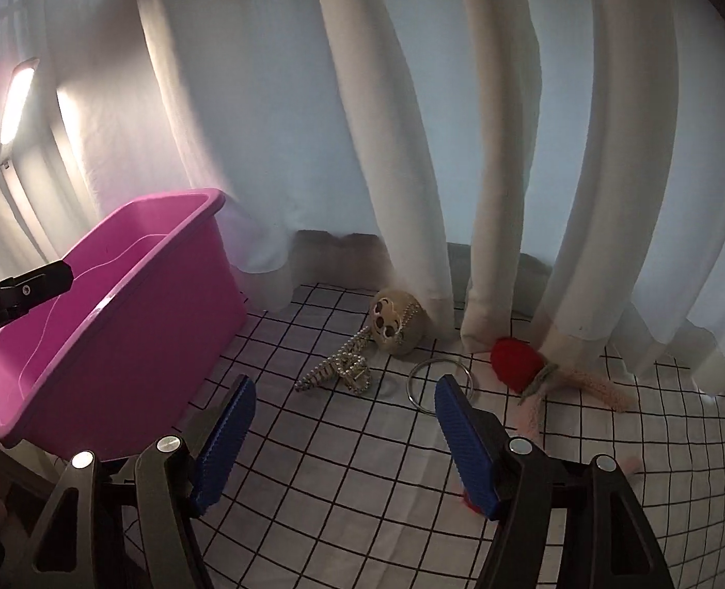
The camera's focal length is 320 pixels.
[request] Estimate, in the real 3D scene, the distance from the pink tub at (101,347) to the spot at (316,344).
[reply] Approx. 25.2 cm.
[request] Please report the distance between the lens and the pink tub at (101,347).
[reply] Approx. 20.5 cm.
[request] Has the spot at (209,184) got more than 10 cm of space between it and the camera?
[reply] Yes.
[request] Report the depth value at the spot at (234,217).
[reply] Approx. 34.6 cm.
